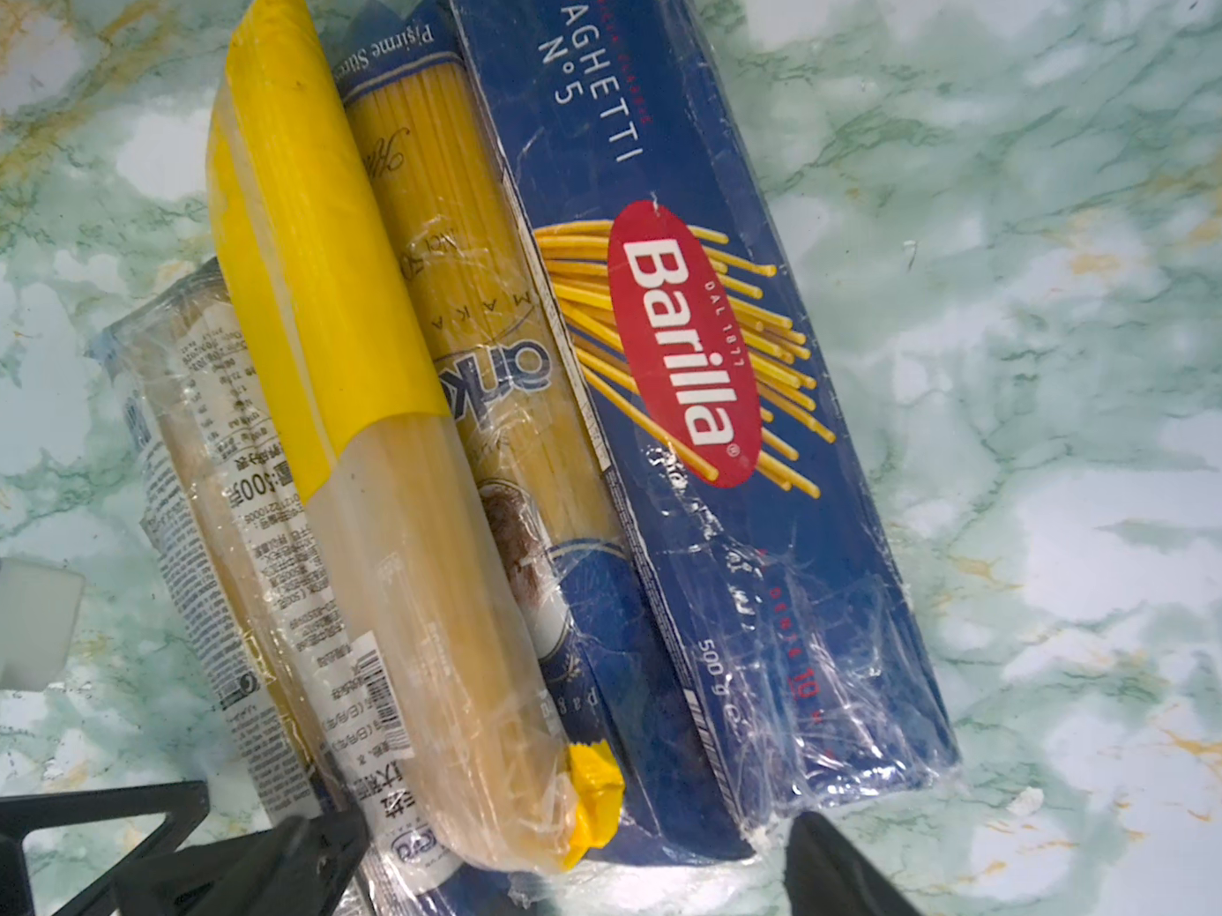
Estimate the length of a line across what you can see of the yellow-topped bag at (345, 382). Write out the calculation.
Physical size ~ 24.8 cm
Edges: (224, 84), (544, 871)
Size in pixels = sqrt((544 - 224)**2 + (871 - 84)**2) = 850 px
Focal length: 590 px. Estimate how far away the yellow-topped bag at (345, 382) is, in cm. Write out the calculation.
Depth = focal length * physical size / size in pixels = 590 * 24.8 / 850 = 17.2 cm
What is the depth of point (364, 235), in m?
0.175
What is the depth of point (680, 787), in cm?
17.5
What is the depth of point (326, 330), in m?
0.170
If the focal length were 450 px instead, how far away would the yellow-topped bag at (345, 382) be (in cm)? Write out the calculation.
Depth = focal length * physical size / size in pixels = 450 * 24.8 / 850 = 13.1 cm
